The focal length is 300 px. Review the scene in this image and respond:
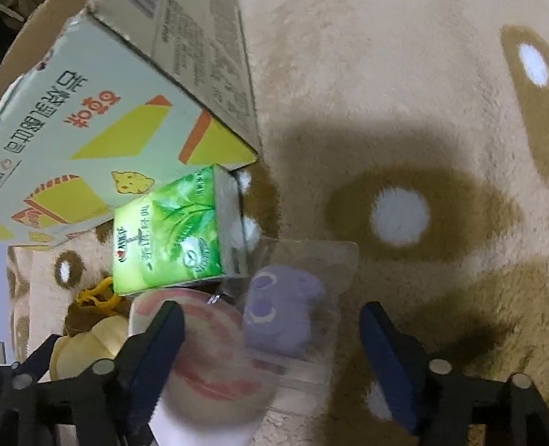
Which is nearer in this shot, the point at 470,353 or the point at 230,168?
the point at 470,353

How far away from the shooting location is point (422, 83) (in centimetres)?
12.9

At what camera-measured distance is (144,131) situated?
0.109m

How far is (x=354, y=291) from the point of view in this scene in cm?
12.8

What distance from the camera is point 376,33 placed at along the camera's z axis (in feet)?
0.470

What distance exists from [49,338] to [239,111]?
0.216 metres

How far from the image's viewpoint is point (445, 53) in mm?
125

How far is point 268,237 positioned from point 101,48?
110 mm

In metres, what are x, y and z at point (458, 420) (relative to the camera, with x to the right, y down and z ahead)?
(0.044, 0.046, 0.050)

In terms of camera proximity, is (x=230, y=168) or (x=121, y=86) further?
(x=230, y=168)

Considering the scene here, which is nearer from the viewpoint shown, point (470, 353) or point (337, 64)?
point (470, 353)

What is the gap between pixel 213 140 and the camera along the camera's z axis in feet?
0.415

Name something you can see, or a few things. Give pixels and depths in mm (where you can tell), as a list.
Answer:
- clear bag (283, 309)
- tissue pack (170, 235): 135 mm

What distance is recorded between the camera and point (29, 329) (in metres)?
0.273

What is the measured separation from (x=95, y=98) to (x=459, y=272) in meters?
0.155

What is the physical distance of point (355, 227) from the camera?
13.3cm

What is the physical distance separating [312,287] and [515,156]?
0.369 feet

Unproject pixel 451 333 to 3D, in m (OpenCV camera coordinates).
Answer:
(0.076, 0.047, 0.108)
